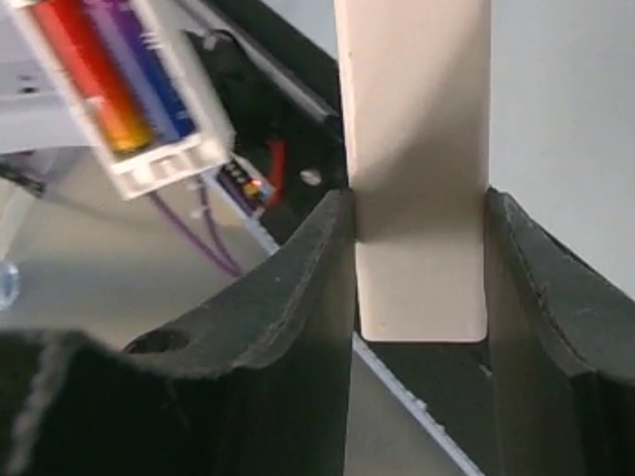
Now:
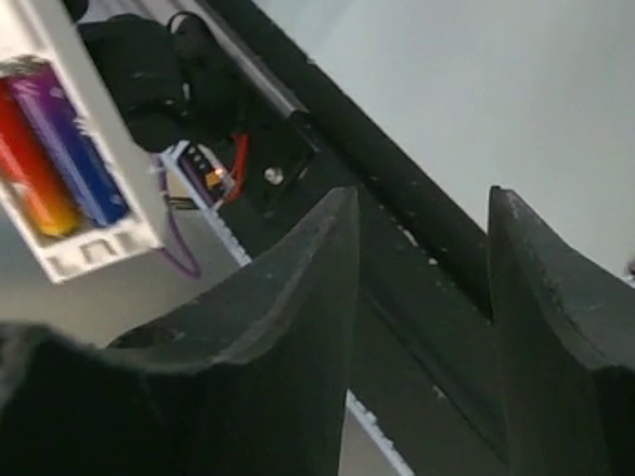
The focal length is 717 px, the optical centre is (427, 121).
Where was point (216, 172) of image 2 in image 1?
[254, 182]
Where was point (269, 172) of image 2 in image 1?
[305, 174]
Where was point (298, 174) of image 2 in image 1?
[332, 173]
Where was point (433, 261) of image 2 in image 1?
hidden
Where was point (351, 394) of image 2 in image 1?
[398, 385]
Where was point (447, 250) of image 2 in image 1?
hidden
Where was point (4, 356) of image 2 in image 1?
on the gripper
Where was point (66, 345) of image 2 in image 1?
on the gripper
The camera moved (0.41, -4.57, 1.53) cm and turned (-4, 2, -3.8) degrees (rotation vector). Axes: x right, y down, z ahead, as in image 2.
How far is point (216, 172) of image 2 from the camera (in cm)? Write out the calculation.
Match in image 1: (254, 182)
Lens distortion: small
With the camera's turn undone = (254, 182) rotated by (4, -2, 3.8) degrees = (226, 120)
Parallax in y = 120 - 172 = -52 px
Pixels from centre = 120 - 121 = -1 px
Depth = (focal length * move down - pixels from centre * move ahead) / parallax = (717 * (-4.57) - (-1) * 1.53) / (-52) = (-3276.69 - (-1.53)) / (-52) = -3275.16 / (-52) = 63.0 cm
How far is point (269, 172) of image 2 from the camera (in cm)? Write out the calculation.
Match in image 1: (305, 174)
Lens distortion: small
With the camera's turn undone = (305, 174) rotated by (4, -2, 3.8) degrees = (278, 115)
Parallax in y = 115 - 172 = -57 px
Pixels from centre = 115 - 121 = -6 px
Depth = (focal length * move down - pixels from centre * move ahead) / parallax = (717 * (-4.57) - (-6) * 1.53) / (-57) = (-3276.69 - (-9.18)) / (-57) = -3267.51 / (-57) = 57.3 cm
